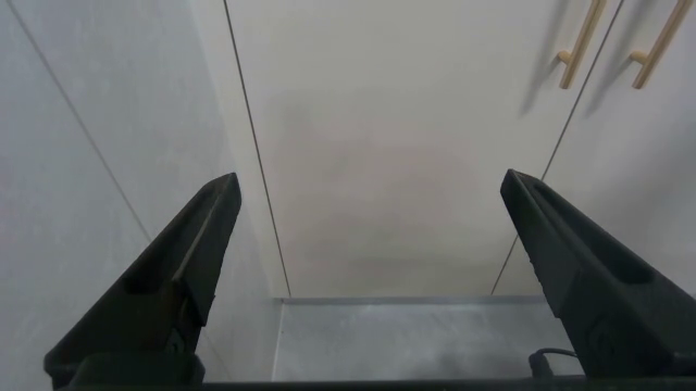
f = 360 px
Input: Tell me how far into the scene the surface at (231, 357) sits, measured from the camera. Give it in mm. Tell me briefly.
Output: 459 millimeters, roughly.
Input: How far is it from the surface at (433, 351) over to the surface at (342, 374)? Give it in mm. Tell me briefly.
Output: Roughly 196 millimeters in a straight line.
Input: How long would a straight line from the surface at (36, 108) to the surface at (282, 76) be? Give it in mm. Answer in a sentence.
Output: It's about 256 millimeters.
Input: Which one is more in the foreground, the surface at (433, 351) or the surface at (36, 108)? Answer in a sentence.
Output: The surface at (36, 108) is the nearer one.
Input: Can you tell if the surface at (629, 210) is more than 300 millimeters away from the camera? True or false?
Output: true
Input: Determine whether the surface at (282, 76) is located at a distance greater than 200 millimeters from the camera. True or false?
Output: true
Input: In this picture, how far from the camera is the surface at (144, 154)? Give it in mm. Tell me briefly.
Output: Depth: 241 millimeters.
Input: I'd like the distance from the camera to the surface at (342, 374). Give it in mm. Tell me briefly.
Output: Estimated at 699 millimeters.
